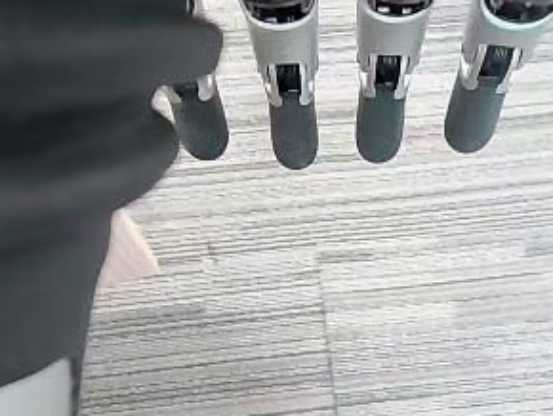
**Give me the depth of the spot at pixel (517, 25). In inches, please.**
approximately 5.6 in

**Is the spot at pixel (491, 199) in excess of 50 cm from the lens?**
yep

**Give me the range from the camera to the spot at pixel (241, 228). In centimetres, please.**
approximately 65.3 cm

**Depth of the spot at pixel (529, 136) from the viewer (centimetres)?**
approximately 71.3 cm

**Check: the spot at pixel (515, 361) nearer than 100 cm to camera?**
yep

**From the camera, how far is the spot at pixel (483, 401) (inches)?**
approximately 21.6 in

